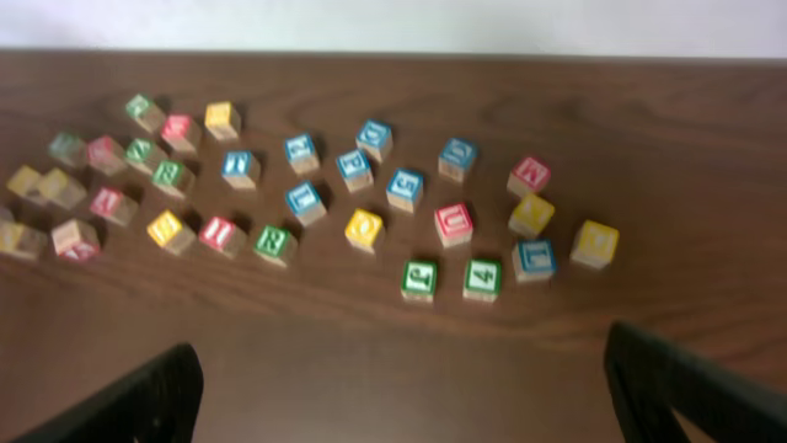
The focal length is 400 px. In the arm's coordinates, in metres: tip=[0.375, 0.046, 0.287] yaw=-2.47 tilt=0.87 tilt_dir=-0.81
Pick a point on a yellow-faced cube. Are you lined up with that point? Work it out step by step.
Yellow-faced cube: pixel (364, 231)
Where the gripper would land if it went straight down: (423, 397)
Error right in the image ≈ -0.053 m
Error up in the image ≈ 0.151 m
Image right, in the arm's axes = (cos(yaw), sin(yaw)) = (cos(-2.47), sin(-2.47)) = (-0.783, -0.622)
Image up, in the arm's axes = (-sin(yaw), cos(yaw)) = (0.622, -0.783)
Move = error right * image right + error up * image up = -0.053 * (-0.783, -0.622) + 0.151 * (0.622, -0.783) = (0.135, -0.085) m
Target = tip + move = (0.375, 0.046) + (0.135, -0.085) = (0.510, -0.039) m
Length of the move = sqrt(0.135^2 + (-0.085)^2) = 0.160 m
Lined up (within 0.02 m)? 0.160 >= 0.02, so no
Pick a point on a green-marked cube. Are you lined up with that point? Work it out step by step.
Green-marked cube: pixel (485, 271)
Where the gripper would land if it went straight down: (423, 397)
Error right in the image ≈ 0.060 m
Error up in the image ≈ 0.107 m
Image right, in the arm's axes = (cos(yaw), sin(yaw)) = (cos(-2.47), sin(-2.47)) = (-0.783, -0.622)
Image up, in the arm's axes = (-sin(yaw), cos(yaw)) = (0.622, -0.783)
Move = error right * image right + error up * image up = 0.060 * (-0.783, -0.622) + 0.107 * (0.622, -0.783) = (0.020, -0.121) m
Target = tip + move = (0.375, 0.046) + (0.020, -0.121) = (0.395, -0.075) m
Length of the move = sqrt(0.020^2 + (-0.121)^2) = 0.123 m
Lined up (within 0.02 m)? 0.123 >= 0.02, so no
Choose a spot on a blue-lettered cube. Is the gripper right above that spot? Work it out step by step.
Blue-lettered cube: pixel (375, 137)
Where the gripper would land if it went straight down: (423, 397)
Error right in the image ≈ -0.043 m
Error up in the image ≈ 0.262 m
Image right, in the arm's axes = (cos(yaw), sin(yaw)) = (cos(-2.47), sin(-2.47)) = (-0.783, -0.622)
Image up, in the arm's axes = (-sin(yaw), cos(yaw)) = (0.622, -0.783)
Move = error right * image right + error up * image up = -0.043 * (-0.783, -0.622) + 0.262 * (0.622, -0.783) = (0.197, -0.178) m
Target = tip + move = (0.375, 0.046) + (0.197, -0.178) = (0.572, -0.132) m
Length of the move = sqrt(0.197^2 + (-0.178)^2) = 0.266 m
Lined up (within 0.02 m)? 0.266 >= 0.02, so no
